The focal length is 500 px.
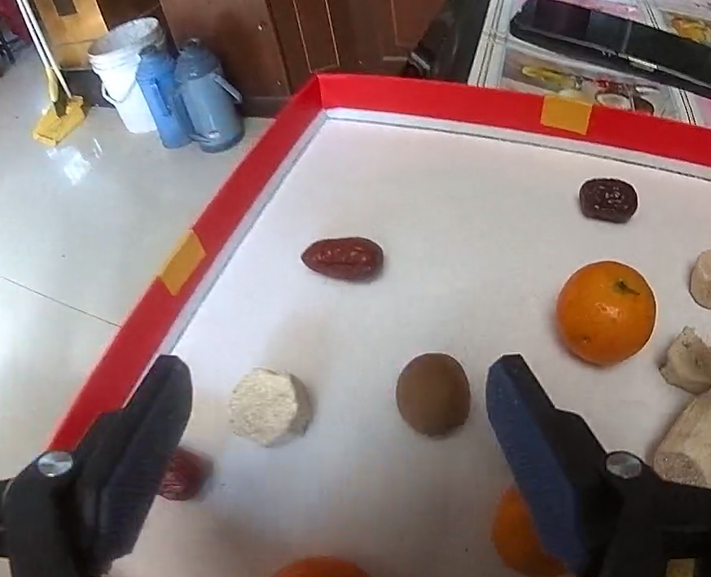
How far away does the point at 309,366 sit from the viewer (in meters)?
0.179

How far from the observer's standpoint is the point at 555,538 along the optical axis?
7.4 centimetres

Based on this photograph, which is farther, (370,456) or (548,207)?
(548,207)

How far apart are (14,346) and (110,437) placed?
4.806ft

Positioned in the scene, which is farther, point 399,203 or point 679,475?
point 399,203

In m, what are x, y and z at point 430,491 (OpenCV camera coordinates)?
(0.023, 0.064, 0.146)

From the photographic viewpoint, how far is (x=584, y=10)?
0.329 meters

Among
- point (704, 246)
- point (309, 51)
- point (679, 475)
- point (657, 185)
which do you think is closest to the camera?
point (679, 475)

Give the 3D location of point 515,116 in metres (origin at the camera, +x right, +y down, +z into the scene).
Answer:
(0.081, -0.084, 0.230)

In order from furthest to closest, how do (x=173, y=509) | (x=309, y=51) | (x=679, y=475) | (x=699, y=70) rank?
(x=309, y=51)
(x=699, y=70)
(x=173, y=509)
(x=679, y=475)

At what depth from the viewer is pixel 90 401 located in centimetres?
15.7

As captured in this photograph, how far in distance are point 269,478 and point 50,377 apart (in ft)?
4.095

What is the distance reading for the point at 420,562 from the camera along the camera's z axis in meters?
0.133

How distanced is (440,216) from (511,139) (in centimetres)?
6.6

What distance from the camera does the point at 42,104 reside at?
210.3cm

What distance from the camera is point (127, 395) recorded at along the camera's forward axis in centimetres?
17.2

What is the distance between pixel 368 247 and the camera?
0.631 ft

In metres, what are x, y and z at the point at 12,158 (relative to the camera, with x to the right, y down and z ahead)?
(-1.558, -0.550, 1.829)

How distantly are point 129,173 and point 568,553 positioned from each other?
177.4 centimetres

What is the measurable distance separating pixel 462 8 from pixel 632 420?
37.8 centimetres

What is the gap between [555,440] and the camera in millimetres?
86

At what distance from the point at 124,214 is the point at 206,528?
151.0cm

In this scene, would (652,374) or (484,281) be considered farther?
(484,281)
